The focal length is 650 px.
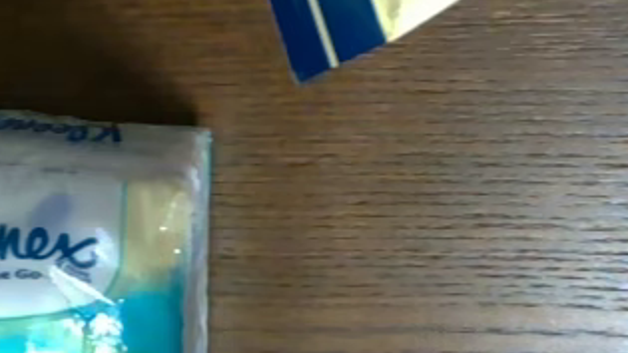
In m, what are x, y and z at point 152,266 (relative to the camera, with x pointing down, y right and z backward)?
(0.012, -0.023, -0.088)

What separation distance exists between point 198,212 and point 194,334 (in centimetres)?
2.0

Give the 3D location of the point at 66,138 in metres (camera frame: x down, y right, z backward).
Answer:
(-0.006, -0.036, -0.091)

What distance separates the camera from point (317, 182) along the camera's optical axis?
0.110 m

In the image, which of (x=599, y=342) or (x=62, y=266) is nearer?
(x=62, y=266)

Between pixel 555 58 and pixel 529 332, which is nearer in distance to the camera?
pixel 555 58

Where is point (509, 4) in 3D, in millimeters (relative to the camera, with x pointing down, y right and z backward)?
(-24, 27, -96)

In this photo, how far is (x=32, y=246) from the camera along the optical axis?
0.085 metres

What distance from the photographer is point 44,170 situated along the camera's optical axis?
86 millimetres

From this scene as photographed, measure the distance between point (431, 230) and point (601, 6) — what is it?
4.2cm

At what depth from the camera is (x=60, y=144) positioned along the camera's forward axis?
90 mm

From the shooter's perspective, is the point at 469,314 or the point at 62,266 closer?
the point at 62,266

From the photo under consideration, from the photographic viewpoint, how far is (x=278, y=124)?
105 millimetres

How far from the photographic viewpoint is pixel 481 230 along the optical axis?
0.113m

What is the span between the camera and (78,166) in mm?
87

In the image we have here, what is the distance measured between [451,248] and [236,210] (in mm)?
37

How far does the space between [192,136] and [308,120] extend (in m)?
0.019

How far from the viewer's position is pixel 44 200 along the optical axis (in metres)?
0.085

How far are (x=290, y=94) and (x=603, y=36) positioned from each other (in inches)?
1.79

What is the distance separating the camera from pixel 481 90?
102 millimetres
